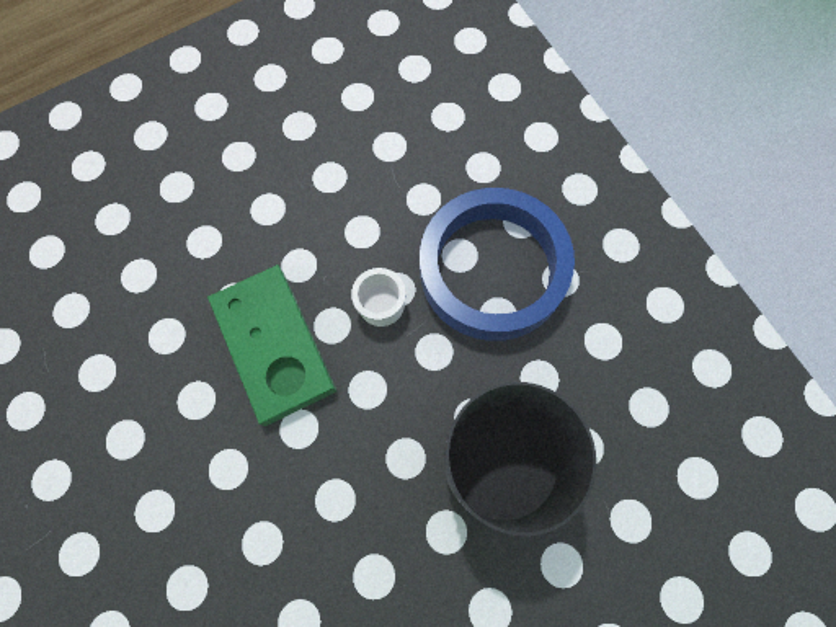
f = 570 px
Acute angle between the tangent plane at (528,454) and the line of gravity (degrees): 90
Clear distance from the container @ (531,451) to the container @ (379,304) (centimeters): 7.5
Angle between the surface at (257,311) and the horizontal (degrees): 0
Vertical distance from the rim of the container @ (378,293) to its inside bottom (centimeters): 1.9
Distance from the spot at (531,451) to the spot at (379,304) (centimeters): 13.4
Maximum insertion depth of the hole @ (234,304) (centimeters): 0.4
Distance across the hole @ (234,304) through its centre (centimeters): 0.9
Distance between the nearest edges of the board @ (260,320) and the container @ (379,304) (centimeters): 3.4
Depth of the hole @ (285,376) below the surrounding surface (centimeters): 1.1
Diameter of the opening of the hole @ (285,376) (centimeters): 2.5
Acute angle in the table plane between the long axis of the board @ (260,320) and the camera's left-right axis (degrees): 64
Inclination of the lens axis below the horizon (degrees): 74
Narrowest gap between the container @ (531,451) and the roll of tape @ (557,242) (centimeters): 4.1
